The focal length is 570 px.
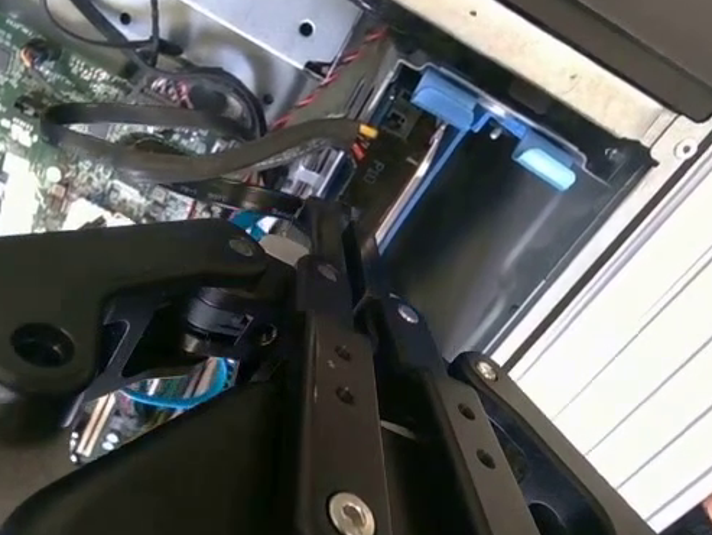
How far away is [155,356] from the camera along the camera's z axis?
106 millimetres

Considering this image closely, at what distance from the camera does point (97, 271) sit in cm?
8.6

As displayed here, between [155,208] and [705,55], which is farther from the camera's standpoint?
[155,208]

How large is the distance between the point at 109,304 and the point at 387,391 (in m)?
0.052

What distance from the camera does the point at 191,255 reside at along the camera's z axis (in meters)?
0.101

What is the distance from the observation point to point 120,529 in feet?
0.193

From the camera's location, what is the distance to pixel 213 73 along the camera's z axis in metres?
0.275

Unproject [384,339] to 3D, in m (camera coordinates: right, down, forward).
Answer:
(0.006, 0.014, 0.114)

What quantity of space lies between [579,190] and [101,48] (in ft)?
0.797

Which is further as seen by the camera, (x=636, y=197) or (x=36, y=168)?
(x=36, y=168)

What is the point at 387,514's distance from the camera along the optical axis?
0.227 ft

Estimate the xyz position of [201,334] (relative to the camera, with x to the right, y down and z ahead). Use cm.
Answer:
(-3.0, 1.3, 10.8)

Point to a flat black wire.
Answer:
(179,162)

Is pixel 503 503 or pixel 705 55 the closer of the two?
pixel 503 503

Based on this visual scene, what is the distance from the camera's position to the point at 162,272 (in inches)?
3.67

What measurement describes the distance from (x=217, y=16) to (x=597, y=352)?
29.7cm

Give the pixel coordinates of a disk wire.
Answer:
(243, 193)

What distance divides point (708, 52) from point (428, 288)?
141mm

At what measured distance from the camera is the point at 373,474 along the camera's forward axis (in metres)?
0.074
